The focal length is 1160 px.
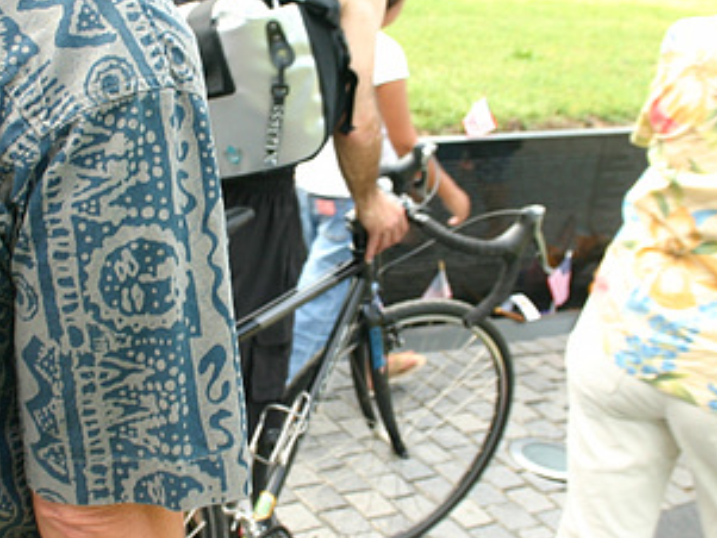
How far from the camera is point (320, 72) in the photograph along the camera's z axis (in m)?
2.65

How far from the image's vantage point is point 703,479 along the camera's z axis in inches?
101

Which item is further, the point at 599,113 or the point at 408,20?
the point at 408,20

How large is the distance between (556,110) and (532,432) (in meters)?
2.91

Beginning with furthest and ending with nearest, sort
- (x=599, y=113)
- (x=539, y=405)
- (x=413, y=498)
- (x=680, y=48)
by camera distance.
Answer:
(x=599, y=113) > (x=539, y=405) > (x=413, y=498) > (x=680, y=48)

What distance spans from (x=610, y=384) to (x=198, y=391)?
5.30 ft

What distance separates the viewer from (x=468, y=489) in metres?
3.86

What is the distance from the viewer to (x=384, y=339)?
3.41m

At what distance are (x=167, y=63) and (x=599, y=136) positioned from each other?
18.3 ft

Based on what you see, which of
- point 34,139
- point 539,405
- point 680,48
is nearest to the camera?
point 34,139

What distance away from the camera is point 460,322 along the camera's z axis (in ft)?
11.5

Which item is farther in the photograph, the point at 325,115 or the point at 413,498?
the point at 413,498

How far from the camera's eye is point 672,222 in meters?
2.40

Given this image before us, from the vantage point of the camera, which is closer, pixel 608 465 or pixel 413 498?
pixel 608 465

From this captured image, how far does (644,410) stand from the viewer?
8.26ft

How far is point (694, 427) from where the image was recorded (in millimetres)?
2446

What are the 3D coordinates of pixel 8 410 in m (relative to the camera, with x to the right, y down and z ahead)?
(-0.34, 0.14, 1.12)

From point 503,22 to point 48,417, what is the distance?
8791 mm

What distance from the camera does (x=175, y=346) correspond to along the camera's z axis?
104 cm

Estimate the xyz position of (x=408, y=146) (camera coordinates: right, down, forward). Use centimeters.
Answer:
(19, -47, 445)

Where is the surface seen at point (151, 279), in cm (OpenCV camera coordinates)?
(-18, 1, 100)

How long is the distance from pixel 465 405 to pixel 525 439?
806 mm

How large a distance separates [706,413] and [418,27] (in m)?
6.48
